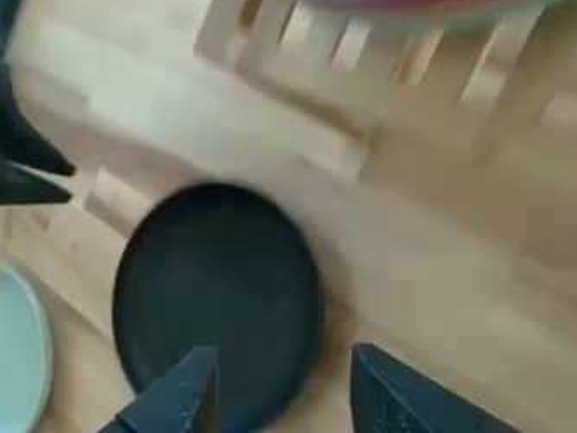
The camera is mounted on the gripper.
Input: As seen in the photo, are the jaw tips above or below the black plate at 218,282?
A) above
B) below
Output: B
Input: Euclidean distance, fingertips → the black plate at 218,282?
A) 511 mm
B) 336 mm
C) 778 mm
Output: B
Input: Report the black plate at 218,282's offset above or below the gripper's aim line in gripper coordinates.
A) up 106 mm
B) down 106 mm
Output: B
